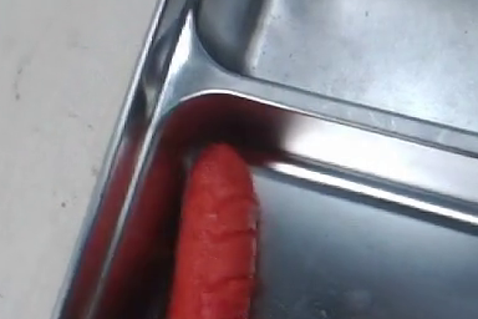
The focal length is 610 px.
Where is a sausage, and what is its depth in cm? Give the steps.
Pixel: (217, 242)
Edge pixels: (173, 279), (251, 289)
Apparent size = √((251 - 173)² + (289 - 279)²) = 79 px
True size ≈ 2.7 cm
Distance = focal length · true size / apparent size = 610 · 2.7 / 79 = 20.8 cm
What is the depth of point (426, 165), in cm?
20.1
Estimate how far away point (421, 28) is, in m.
0.231
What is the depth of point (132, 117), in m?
0.183
